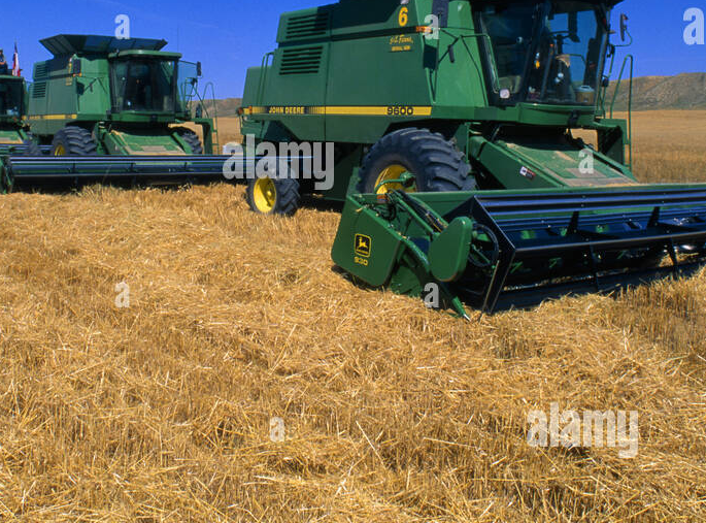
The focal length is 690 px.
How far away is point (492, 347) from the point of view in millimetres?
4186

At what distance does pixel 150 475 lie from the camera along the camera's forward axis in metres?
2.71

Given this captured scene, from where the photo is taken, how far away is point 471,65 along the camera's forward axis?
7387 mm

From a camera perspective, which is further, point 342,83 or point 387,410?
point 342,83

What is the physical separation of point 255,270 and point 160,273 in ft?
2.65

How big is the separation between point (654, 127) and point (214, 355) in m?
49.6

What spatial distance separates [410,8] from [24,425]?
5.95 meters

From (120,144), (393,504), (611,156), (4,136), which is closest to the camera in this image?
(393,504)

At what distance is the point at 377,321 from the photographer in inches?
178

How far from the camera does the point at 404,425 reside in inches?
124

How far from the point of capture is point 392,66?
7.74 meters

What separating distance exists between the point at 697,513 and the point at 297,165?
6827 mm

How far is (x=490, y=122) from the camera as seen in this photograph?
734cm

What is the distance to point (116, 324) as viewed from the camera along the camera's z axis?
4441 millimetres

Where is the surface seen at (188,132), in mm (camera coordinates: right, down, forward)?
(-3511, -2745, 14335)

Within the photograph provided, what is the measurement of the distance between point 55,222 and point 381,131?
406 cm

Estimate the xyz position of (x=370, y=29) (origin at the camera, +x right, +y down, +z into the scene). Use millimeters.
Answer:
(198, -2728, 8043)

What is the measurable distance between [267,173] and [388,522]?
23.0ft

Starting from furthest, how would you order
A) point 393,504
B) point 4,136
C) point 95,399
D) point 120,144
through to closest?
point 4,136, point 120,144, point 95,399, point 393,504

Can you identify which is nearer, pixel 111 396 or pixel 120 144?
pixel 111 396

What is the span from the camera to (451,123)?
7.36m

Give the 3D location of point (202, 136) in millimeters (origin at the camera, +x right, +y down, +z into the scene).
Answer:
(-3419, -2836, 15331)

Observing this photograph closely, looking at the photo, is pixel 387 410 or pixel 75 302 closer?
pixel 387 410
